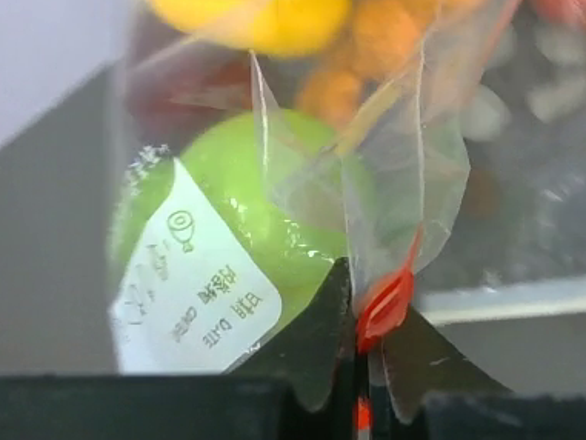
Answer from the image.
What's the spatial distance between point (42, 86) and point (39, 251), in inches?
4.1 inches
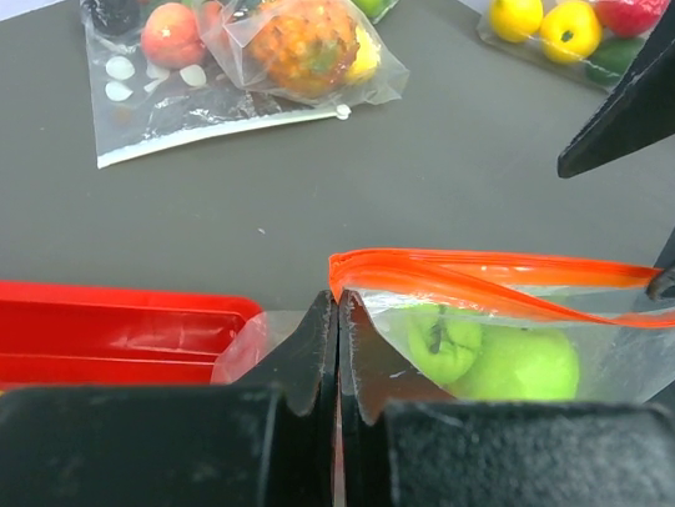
What's the spatial distance between point (443, 169) and point (477, 149), in inches?
2.3 inches
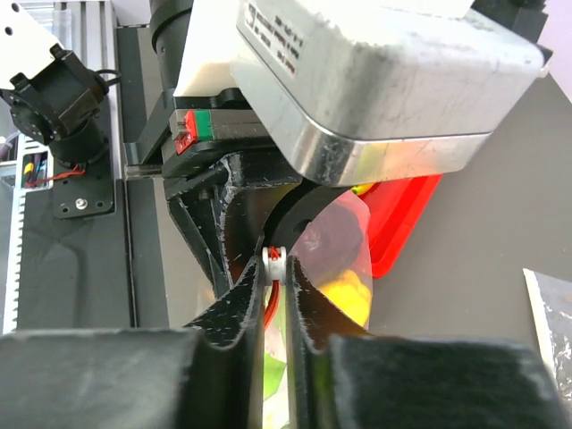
What's the spatial distance between point (121, 113) and point (475, 169), in inches?
20.8 inches
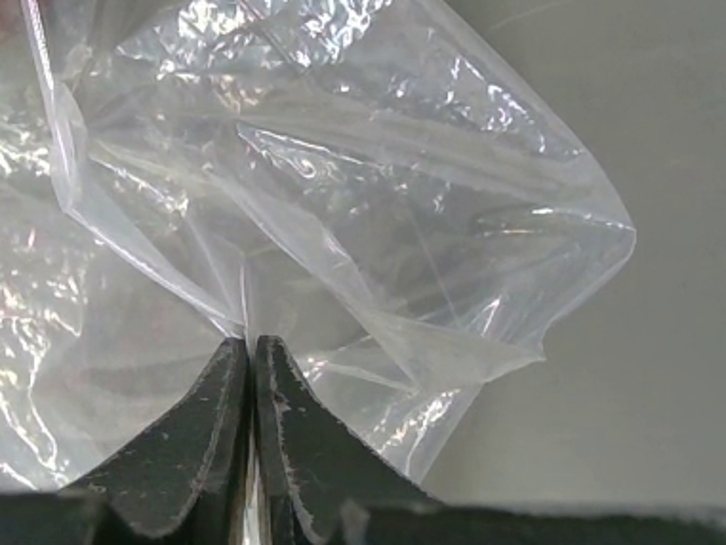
What's the spatial distance between point (174, 2) and point (96, 355), in inches?
3.4 inches
